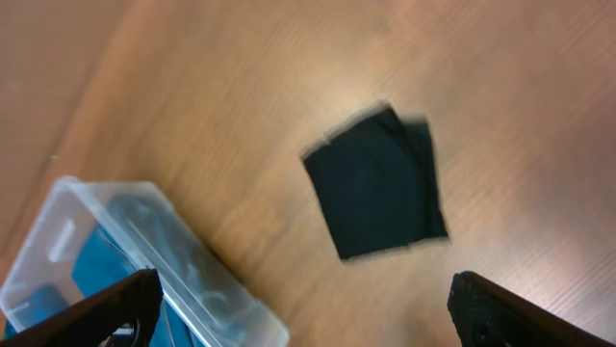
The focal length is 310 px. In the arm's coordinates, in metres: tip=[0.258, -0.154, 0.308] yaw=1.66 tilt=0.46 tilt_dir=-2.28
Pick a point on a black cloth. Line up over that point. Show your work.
Black cloth: pixel (371, 170)
Spot straight below the gripper: (387, 176)
Error right in the picture ~ -0.020 m
Error up in the picture ~ 0.007 m
Picture right, in the arm's axes = (cos(yaw), sin(yaw)) = (cos(1.66), sin(1.66)) = (-0.089, 0.996)
Picture up, in the arm's axes = (-sin(yaw), cos(yaw)) = (-0.996, -0.089)
Move = error right * picture right + error up * picture up = -0.020 * (-0.089, 0.996) + 0.007 * (-0.996, -0.089) = (-0.005, -0.021) m
New position = tip + move = (0.258, -0.154) + (-0.005, -0.021) = (0.253, -0.175) m
Length of the move = sqrt((-0.005)**2 + (-0.021)**2) = 0.022 m
Lined up already (within 0.02 m)? 0.022 >= 0.02, so no
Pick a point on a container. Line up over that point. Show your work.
Container: pixel (125, 208)
Spot straight below the gripper: (387, 176)
Error right in the picture ~ -0.344 m
Error up in the picture ~ -0.053 m
Picture right, in the arm's axes = (cos(yaw), sin(yaw)) = (cos(1.66), sin(1.66)) = (-0.089, 0.996)
Picture up, in the arm's axes = (-sin(yaw), cos(yaw)) = (-0.996, -0.089)
Move = error right * picture right + error up * picture up = -0.344 * (-0.089, 0.996) + (-0.053) * (-0.996, -0.089) = (0.083, -0.338) m
New position = tip + move = (0.258, -0.154) + (0.083, -0.338) = (0.341, -0.492) m
Length of the move = sqrt(0.083**2 + (-0.338)**2) = 0.348 m
Lined up already (within 0.02 m)? 0.348 >= 0.02, so no
